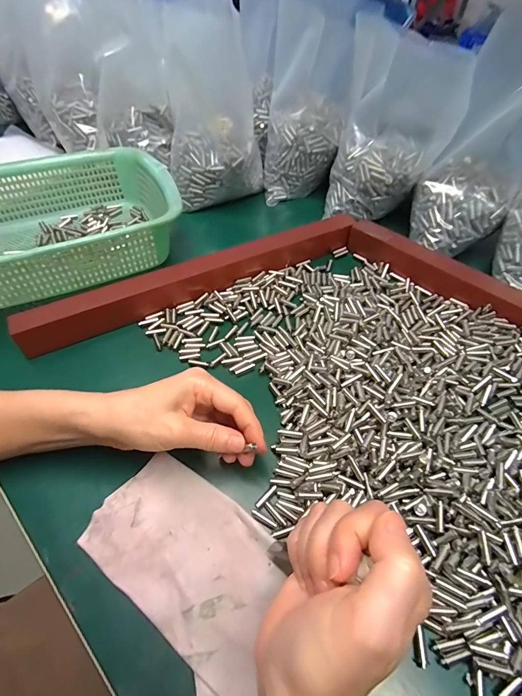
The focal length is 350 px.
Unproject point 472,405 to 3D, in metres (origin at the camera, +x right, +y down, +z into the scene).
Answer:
(0.191, 0.052, 0.319)

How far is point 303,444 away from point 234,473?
0.063 meters

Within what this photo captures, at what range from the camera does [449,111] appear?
0.389 metres

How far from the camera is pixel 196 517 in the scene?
0.264 m

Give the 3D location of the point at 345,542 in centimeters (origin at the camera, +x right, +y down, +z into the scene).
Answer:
(3.8, 8.9, 16.1)

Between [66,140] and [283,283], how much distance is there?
46.5 cm

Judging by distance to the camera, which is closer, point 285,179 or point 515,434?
point 515,434

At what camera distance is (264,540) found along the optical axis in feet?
0.832

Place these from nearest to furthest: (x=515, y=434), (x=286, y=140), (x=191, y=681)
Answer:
(x=191, y=681), (x=515, y=434), (x=286, y=140)

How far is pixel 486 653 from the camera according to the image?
212 millimetres

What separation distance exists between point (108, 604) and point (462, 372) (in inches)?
13.52

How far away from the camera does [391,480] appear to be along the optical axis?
0.892ft

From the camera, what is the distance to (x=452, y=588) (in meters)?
0.232

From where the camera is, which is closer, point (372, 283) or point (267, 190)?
point (372, 283)

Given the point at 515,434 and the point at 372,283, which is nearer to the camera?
the point at 515,434

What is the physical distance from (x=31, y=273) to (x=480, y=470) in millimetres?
443

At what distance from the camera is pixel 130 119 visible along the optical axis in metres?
0.496

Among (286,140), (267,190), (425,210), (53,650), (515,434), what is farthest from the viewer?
(267,190)

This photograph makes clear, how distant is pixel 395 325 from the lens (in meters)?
0.375

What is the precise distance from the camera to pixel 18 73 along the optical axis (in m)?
0.599

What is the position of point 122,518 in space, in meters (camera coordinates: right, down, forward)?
(-0.103, 0.126, 0.262)

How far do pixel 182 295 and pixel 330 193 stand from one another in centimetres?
26.8

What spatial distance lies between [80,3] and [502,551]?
0.818 meters
